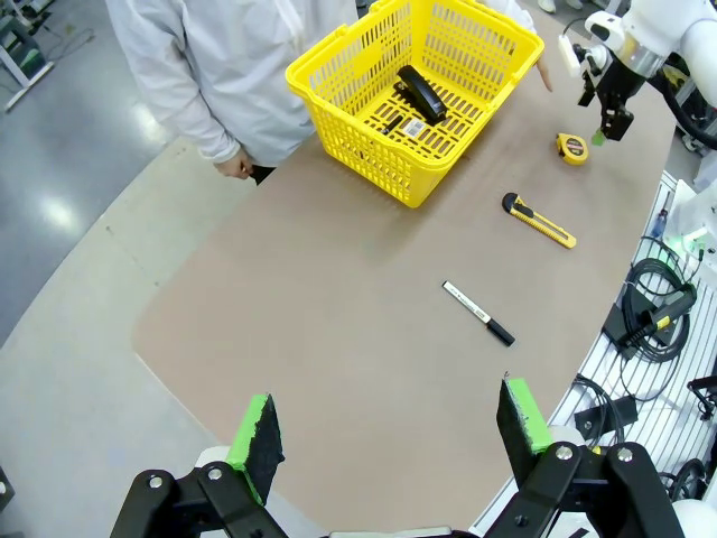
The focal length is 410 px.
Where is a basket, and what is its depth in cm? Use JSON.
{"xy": [474, 55], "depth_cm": 62.9}
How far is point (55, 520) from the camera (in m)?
1.179
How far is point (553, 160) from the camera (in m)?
0.674
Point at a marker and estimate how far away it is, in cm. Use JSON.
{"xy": [478, 313], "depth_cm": 58.1}
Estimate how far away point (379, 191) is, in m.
0.651
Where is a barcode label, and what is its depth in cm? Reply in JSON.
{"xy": [417, 126], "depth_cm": 68.5}
